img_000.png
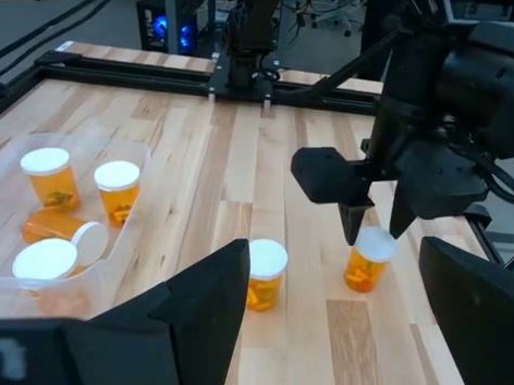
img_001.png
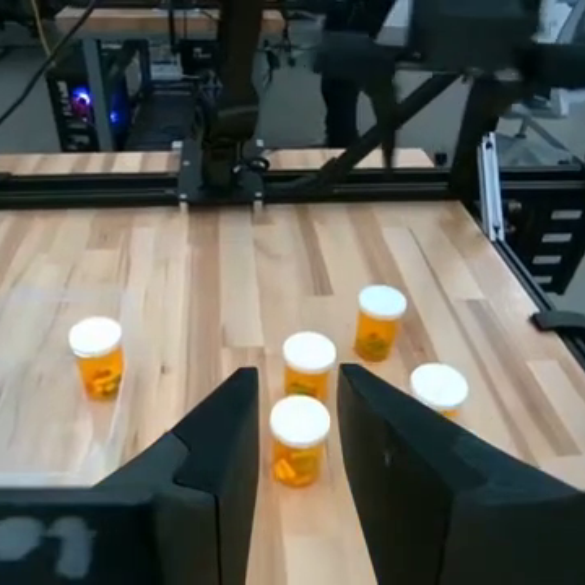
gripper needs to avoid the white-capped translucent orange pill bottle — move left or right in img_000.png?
left
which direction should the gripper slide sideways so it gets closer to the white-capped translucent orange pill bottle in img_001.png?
left
